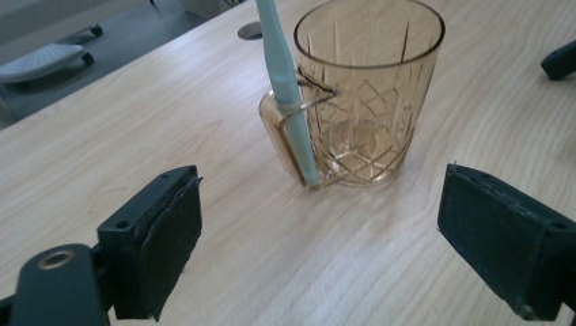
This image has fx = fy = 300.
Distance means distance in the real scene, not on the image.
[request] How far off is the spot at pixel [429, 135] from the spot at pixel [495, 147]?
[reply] around 46 mm
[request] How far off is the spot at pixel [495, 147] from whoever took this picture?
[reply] around 218 mm
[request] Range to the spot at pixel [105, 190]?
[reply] around 242 mm
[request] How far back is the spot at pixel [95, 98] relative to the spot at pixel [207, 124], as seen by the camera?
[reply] around 54 mm
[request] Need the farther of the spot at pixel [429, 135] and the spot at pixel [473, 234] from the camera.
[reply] the spot at pixel [429, 135]
